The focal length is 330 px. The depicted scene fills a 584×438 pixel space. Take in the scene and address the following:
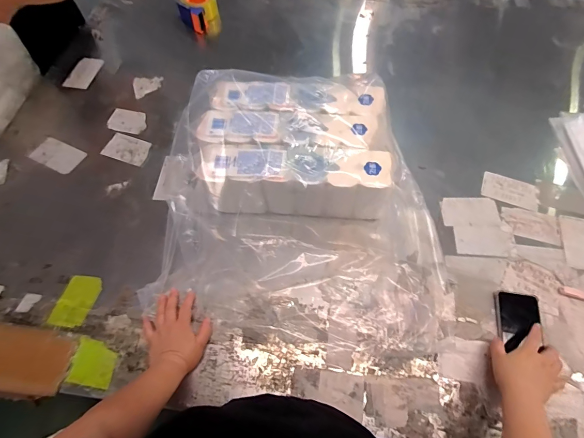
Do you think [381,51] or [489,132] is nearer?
[489,132]

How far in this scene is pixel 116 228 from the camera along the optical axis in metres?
0.72

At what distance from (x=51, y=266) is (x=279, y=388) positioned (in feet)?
1.73

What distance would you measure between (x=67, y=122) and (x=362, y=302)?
926 millimetres

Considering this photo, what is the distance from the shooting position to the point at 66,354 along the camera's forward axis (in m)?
0.62

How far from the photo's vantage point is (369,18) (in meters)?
1.08

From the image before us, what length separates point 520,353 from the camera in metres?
0.54

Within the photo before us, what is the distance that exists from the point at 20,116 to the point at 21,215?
0.31 m

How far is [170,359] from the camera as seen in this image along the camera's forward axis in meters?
0.56

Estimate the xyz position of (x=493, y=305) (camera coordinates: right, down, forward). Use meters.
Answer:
(0.397, 0.170, 0.637)

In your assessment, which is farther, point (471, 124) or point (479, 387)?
point (471, 124)

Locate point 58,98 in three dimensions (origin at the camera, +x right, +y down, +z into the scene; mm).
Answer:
(-652, -338, 964)

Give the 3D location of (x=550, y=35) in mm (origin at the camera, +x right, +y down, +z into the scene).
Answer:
(797, -564, 995)

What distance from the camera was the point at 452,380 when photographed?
0.58 meters

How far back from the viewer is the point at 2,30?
84.3 centimetres

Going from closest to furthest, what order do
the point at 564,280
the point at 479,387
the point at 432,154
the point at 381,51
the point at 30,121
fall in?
the point at 479,387
the point at 564,280
the point at 432,154
the point at 30,121
the point at 381,51

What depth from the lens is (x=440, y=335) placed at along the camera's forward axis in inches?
24.25

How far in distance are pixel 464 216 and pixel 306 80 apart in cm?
46.6

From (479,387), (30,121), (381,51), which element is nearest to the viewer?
(479,387)

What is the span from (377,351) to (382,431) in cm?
12.5

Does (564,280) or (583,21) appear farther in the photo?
(583,21)

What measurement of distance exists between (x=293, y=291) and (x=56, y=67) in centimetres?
95.7

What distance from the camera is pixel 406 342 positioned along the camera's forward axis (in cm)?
60.9
